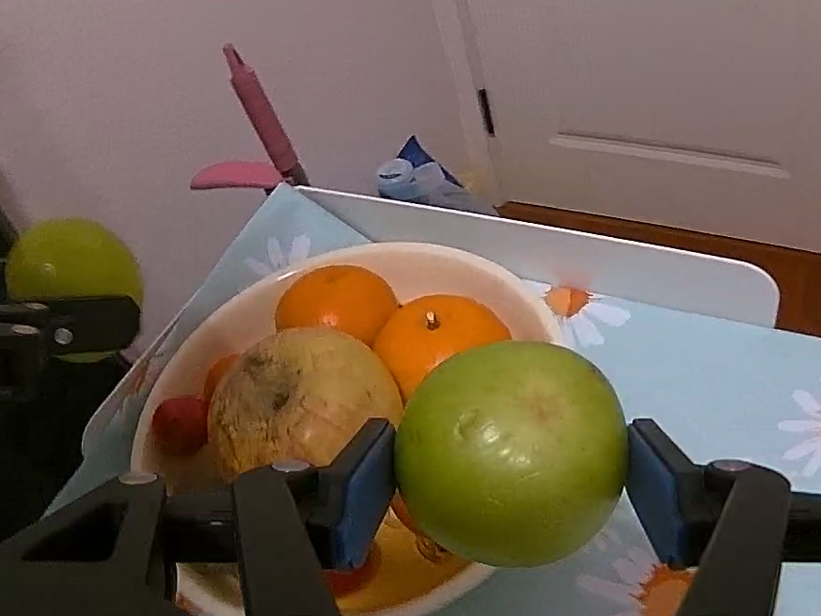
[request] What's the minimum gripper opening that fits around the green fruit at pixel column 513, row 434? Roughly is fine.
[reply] 4 cm
